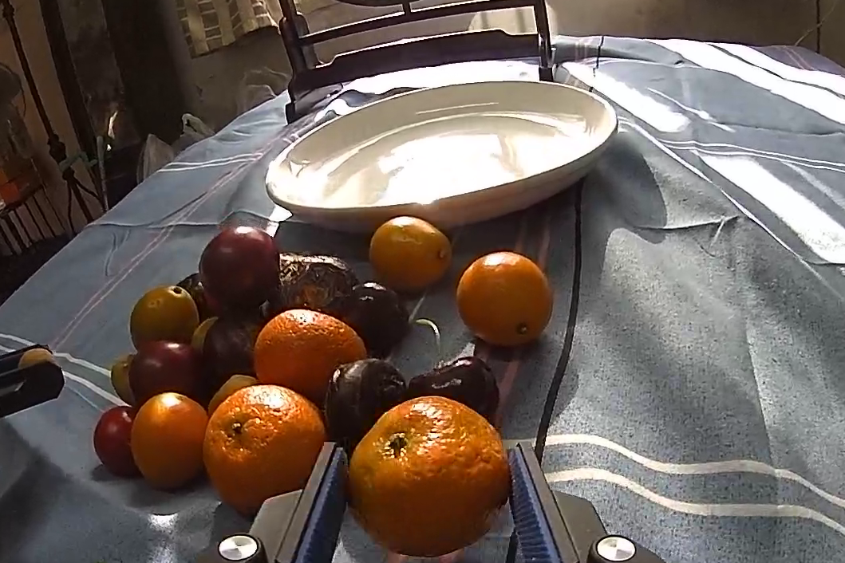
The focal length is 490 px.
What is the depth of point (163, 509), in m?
0.15
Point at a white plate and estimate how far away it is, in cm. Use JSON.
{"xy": [463, 154], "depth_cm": 36.0}
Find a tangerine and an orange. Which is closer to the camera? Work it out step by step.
Tangerine: pixel (503, 290), depth ≈ 18.4 cm
Orange: pixel (428, 481), depth ≈ 10.4 cm
Depths: 10.4 < 18.4
Closer to the camera: orange
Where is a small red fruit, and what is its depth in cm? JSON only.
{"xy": [113, 431], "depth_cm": 17.5}
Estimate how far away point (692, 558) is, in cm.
10.8
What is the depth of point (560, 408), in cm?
16.4
